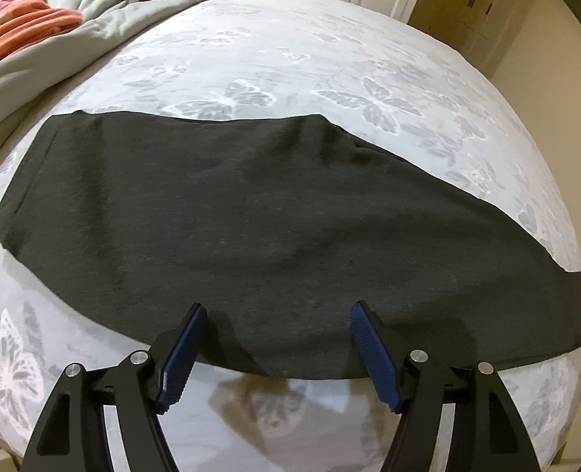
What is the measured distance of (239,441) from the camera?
108 mm

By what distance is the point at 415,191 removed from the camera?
0.688 feet

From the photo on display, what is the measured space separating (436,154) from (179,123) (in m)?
0.29

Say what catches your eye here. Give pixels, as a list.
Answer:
- grey blanket (17, 86)

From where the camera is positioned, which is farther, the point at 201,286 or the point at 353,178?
the point at 353,178

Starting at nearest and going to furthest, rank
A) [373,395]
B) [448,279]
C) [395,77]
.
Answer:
1. [373,395]
2. [448,279]
3. [395,77]

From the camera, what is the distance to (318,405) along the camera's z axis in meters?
0.13

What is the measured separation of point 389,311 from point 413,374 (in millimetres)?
84

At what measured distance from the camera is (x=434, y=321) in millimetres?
147

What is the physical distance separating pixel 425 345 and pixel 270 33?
1.821 ft

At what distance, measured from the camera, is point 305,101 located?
261 mm

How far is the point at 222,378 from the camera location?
4.93 inches

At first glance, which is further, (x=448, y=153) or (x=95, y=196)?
(x=448, y=153)

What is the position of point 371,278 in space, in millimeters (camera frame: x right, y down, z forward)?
(54, 28, 159)

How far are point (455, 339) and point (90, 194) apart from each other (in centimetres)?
29.4

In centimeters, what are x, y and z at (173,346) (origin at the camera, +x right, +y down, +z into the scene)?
(-4.2, 4.0, 7.8)

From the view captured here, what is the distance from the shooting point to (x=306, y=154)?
20.0cm

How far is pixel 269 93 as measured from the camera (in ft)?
0.85
